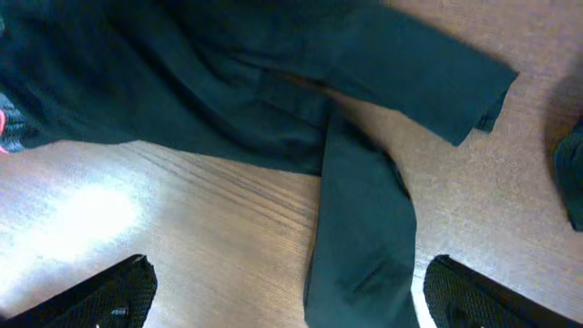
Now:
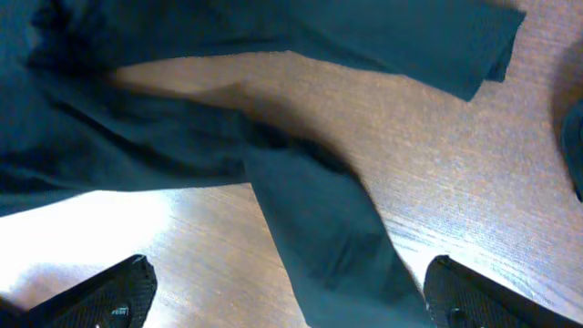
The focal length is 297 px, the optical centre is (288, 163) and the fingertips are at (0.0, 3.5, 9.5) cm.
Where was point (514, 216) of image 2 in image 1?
[510, 243]
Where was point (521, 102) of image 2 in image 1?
[514, 132]
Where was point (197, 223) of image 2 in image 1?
[197, 243]
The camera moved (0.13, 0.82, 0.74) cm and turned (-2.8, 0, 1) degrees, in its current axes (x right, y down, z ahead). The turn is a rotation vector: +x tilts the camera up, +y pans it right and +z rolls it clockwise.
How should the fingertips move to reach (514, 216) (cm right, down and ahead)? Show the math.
Same point in image 1: (510, 243)
Lens distortion: small
Without the rotation = (510, 243) rotated by (2.8, 0, -1) degrees = (509, 224)
Shift in y = 224 - 216 = 8 px, too small to triangulate
Depth by eye ≈ 25.3 cm
Right of the camera ≈ 19.5 cm
Down from the camera ≈ 4.6 cm
Offset = (right, down, depth) - fingertips = (19.5, 4.6, 25.3) - (0.0, 3.5, 9.5) = (19.5, 1.1, 15.8) cm
Would closing now pinch that exact spot? no
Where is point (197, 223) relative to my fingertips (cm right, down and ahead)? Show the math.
Same point in image 1: (197, 243)
Lens distortion: small
Without the rotation = (197, 243) rotated by (2.8, 0, -1) degrees = (199, 229)
Shift in y = 229 - 223 = 6 px, too small to triangulate
Depth by eye ≈ 33.6 cm
Right of the camera ≈ -10.4 cm
Down from the camera ≈ 6.9 cm
Offset = (right, down, depth) - fingertips = (-10.4, 6.9, 33.6) - (0.0, 3.5, 9.5) = (-10.4, 3.4, 24.1) cm
Would closing now pinch that exact spot? no
